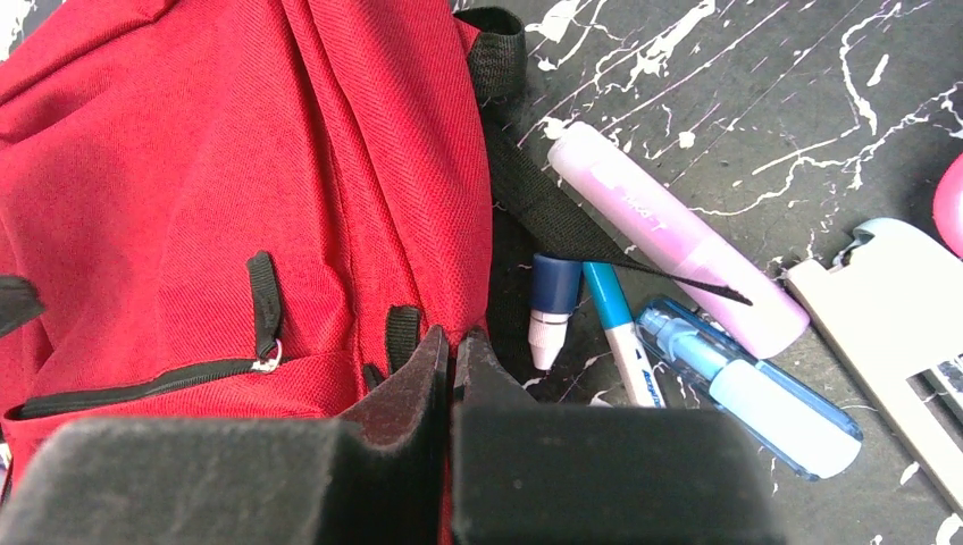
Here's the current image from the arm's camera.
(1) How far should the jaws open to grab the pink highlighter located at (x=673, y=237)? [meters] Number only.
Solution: 0.023
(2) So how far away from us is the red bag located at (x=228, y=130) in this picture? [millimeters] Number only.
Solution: 203
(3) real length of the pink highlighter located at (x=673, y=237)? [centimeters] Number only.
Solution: 11.7
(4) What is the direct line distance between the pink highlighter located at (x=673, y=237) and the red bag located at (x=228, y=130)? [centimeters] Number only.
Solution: 18.5
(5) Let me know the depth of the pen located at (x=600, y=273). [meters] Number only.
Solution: 0.207
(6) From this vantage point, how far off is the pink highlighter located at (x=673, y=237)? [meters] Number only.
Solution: 0.187
